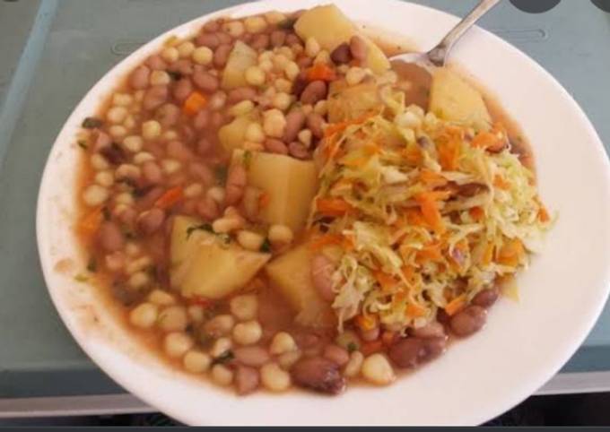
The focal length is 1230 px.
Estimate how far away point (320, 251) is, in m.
0.473
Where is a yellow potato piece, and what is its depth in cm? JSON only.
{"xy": [337, 33], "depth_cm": 56.4}
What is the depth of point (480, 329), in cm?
46.8
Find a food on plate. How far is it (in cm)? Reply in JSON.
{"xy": [303, 206], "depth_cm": 49.5}
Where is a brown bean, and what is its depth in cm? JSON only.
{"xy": [415, 351], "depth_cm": 45.9}
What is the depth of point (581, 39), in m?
0.613
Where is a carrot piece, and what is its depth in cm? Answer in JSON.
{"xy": [333, 206], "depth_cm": 48.0}
